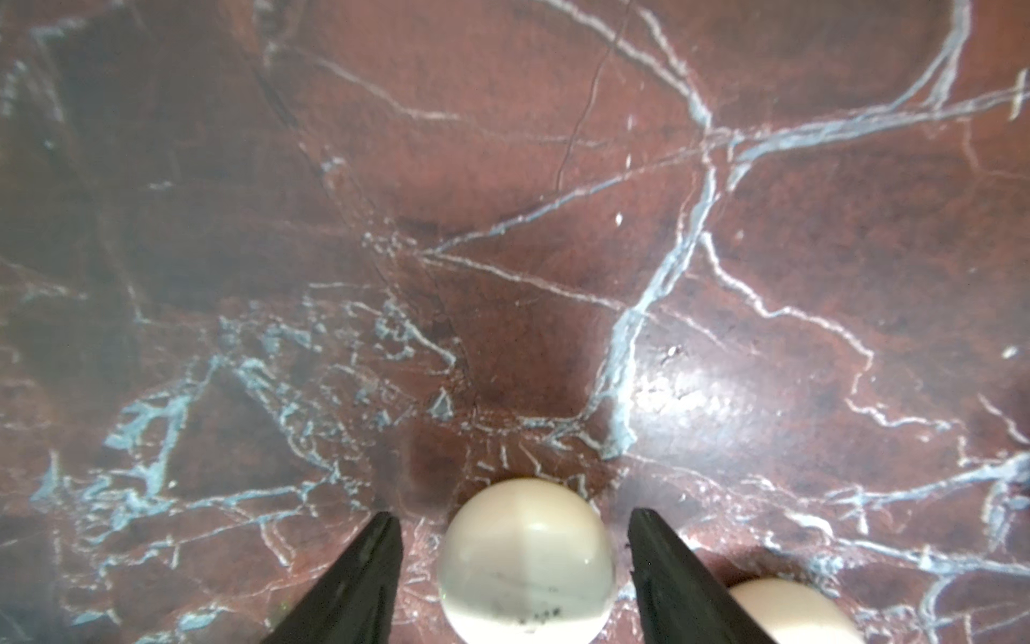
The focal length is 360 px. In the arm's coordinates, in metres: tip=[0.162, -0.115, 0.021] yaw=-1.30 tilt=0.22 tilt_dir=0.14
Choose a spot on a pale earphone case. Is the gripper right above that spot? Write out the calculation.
Pale earphone case: pixel (527, 563)
Going straight down, the gripper lands at: (514, 523)
Error right in the picture ≈ 0.003 m
Error up in the picture ≈ -0.005 m
Picture right, in the arm's axes = (cos(yaw), sin(yaw)) = (cos(-1.30), sin(-1.30)) = (0.267, -0.964)
Picture up, in the arm's axes = (-sin(yaw), cos(yaw)) = (0.964, 0.267)
Move = error right * picture right + error up * picture up = 0.003 * (0.267, -0.964) + (-0.005) * (0.964, 0.267) = (-0.004, -0.004) m
New position = tip + move = (0.162, -0.115) + (-0.004, -0.004) = (0.158, -0.119) m
Distance to move = sqrt((-0.004)^2 + (-0.004)^2) = 0.006 m
Lined up (within 0.02 m)? 0.006 < 0.02, so yes
